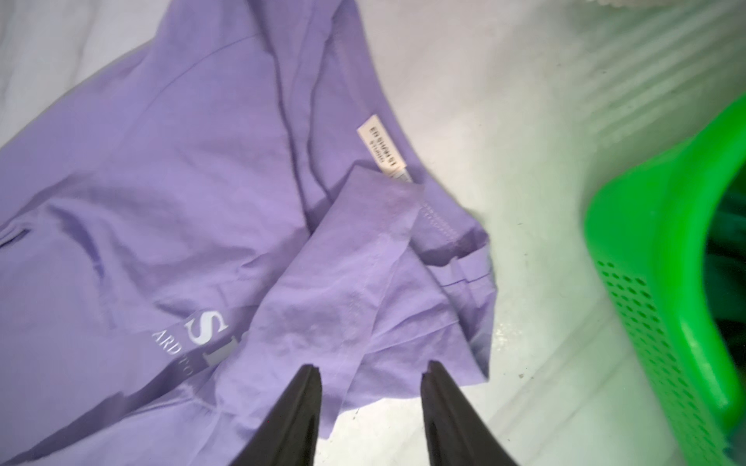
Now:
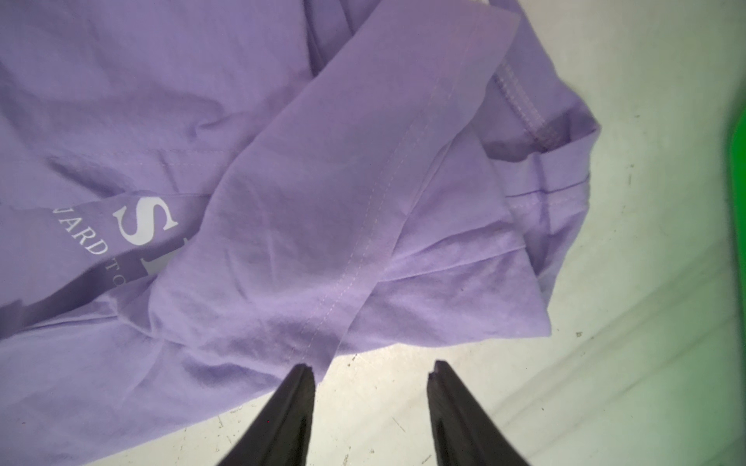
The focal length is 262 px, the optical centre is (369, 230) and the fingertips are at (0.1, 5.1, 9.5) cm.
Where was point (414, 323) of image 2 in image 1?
[393, 381]
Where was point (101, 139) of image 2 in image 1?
[184, 284]
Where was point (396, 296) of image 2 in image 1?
[379, 363]
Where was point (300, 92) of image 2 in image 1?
[303, 247]
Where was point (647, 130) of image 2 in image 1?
[529, 231]
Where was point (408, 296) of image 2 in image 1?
[387, 362]
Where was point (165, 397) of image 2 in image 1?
[220, 457]
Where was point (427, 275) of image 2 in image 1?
[397, 345]
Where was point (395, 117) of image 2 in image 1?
[359, 253]
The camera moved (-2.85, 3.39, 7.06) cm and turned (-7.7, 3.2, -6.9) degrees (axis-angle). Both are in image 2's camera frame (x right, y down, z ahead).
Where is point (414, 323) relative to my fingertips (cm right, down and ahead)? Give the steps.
Match in image 1: (393, 381)
Lens distortion: small
With the camera's turn undone = (393, 381) rotated by (7.7, -3.2, 6.9) degrees = (362, 338)
Parallax in x = 362 - 414 = -52 px
Pixels from centre = 362 - 369 = -7 px
Depth = (focal length * move right - pixels from centre * move ahead) / parallax = (262 * (-2.85) - (-7) * 7.06) / (-52) = (-746.7 - (-49.42)) / (-52) = -697.28 / (-52) = 13.4 cm
Right of the camera: about 2.3 cm
Down from the camera: about 4.4 cm
From the fingertips = (right, down, depth) - fingertips = (2.3, 4.4, 13.4) - (0.1, 5.1, 9.5) = (2.2, -0.7, 3.9) cm
Between the fingers? no
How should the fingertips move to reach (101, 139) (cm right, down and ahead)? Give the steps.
Match in image 1: (184, 284)
Lens distortion: small, but non-square pixels can throw off triangulation
Depth: about 12.4 cm
Right of the camera: about -12.7 cm
Down from the camera: about -4.0 cm
From the fingertips = (right, down, depth) - fingertips = (-12.7, -4.0, 12.4) - (0.1, 5.1, 9.5) = (-12.8, -9.1, 2.9) cm
Between the fingers? no
